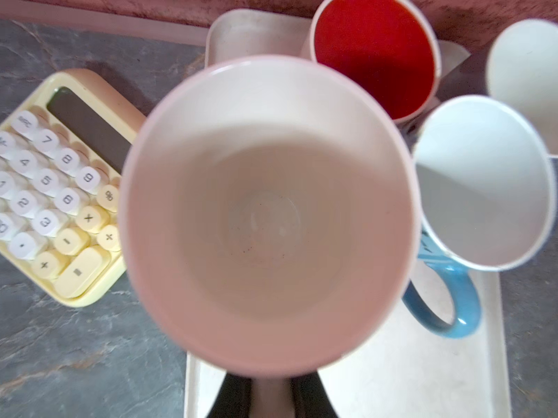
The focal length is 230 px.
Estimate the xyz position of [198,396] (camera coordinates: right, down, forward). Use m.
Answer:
(-0.061, 0.133, 0.177)

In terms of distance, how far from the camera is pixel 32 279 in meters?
0.153

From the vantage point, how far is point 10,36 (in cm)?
18.6

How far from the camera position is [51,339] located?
0.551 feet

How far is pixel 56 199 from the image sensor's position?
6.19 inches

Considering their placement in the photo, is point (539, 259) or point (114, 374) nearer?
point (114, 374)

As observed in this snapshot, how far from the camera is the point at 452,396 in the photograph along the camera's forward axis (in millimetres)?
214

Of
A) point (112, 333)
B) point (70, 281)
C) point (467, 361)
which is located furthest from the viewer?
point (467, 361)

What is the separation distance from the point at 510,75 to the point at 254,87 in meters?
0.221

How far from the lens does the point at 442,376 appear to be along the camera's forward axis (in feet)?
0.704

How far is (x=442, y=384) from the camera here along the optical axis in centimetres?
21.4

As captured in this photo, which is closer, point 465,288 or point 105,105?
point 465,288

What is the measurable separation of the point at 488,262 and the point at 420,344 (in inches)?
5.24

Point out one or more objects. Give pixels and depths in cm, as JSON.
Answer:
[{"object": "yellow calculator", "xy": [40, 188], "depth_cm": 15.6}]

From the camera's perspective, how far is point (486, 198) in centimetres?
14.7

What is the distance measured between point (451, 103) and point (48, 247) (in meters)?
0.257

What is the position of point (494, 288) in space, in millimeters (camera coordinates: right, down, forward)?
(199, 69, 226)

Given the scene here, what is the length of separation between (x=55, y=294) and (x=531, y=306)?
410 millimetres
